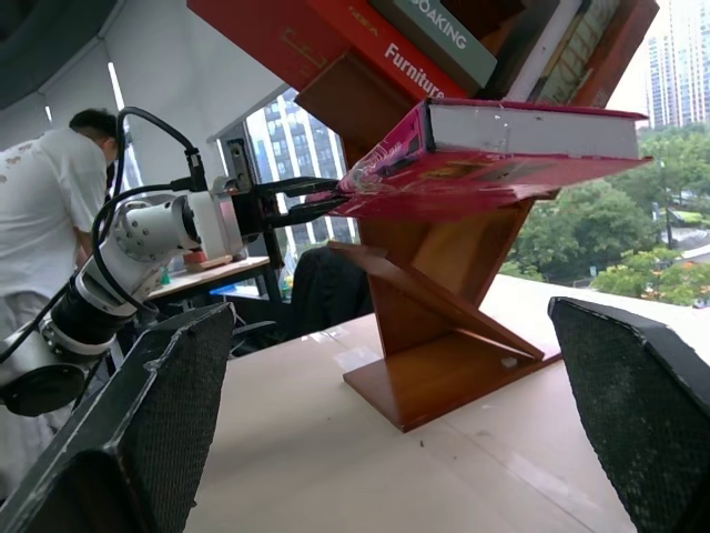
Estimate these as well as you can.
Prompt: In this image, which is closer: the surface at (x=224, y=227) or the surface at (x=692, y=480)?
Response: The surface at (x=692, y=480) is in front.

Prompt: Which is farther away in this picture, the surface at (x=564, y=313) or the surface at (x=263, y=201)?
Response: I think the surface at (x=263, y=201).

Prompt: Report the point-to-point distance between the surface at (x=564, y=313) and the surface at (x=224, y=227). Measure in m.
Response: I get 0.305 metres.

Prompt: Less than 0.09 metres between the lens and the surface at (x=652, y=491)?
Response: yes

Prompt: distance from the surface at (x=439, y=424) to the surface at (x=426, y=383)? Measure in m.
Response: I get 0.072 metres.

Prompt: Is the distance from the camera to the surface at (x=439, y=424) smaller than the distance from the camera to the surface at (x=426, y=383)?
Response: yes

